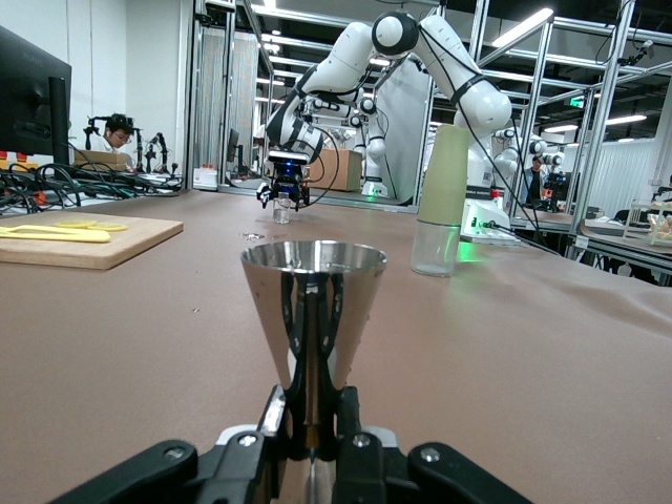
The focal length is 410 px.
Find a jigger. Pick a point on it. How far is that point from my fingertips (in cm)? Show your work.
Where the fingertips would meet: pixel (313, 410), depth ≈ 16.4 cm
Jigger: pixel (313, 288), depth ≈ 10.7 cm
Forward = object depth - fingertip depth = 10.7 - 16.4 = -5.7 cm
Right of the fingertips ≈ 0.4 cm
Down from the fingertips ≈ -5.4 cm
Distance = sqrt(forward^2 + right^2 + down^2) = sqrt((-5.7)^2 + 0.4^2 + (-5.4)^2) = 7.9 cm
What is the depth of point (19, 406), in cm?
22.0
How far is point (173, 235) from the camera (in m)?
0.736
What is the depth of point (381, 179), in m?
3.105
